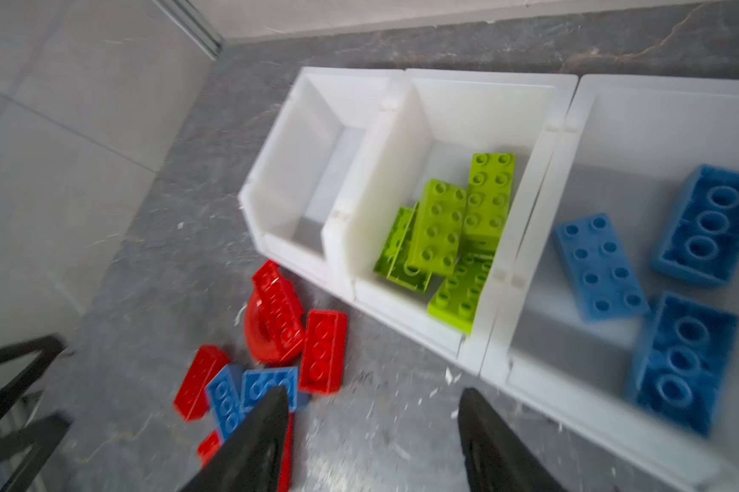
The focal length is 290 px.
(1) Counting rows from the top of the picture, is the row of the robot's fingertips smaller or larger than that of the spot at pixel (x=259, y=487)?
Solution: The row number is smaller for the robot's fingertips.
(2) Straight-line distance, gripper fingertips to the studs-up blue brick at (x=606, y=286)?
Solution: About 17.1 cm straight-line.
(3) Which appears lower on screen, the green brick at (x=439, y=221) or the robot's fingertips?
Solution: In the photo, the robot's fingertips appear lower than the green brick at (x=439, y=221).
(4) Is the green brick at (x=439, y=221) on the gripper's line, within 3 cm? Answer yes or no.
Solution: no
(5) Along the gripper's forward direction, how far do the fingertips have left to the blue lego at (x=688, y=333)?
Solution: About 5.7 cm, forward only.
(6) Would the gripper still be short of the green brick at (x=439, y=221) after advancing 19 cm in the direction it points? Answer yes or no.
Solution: no
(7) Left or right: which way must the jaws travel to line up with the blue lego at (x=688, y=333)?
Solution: Right, no doubt.
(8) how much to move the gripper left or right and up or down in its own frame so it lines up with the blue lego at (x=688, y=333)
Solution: Move 17.9 cm right and 3.0 cm down.
